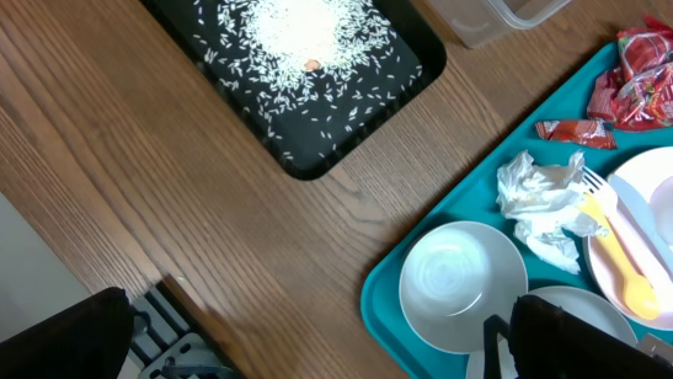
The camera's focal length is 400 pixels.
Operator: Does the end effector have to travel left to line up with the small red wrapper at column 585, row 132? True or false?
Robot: False.
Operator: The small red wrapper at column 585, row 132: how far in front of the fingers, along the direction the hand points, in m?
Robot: 0.298 m.
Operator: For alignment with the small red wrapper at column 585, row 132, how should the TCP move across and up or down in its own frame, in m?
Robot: Right by 0.260 m, down by 0.068 m.
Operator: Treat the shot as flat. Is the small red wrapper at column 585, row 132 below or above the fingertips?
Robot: Above.
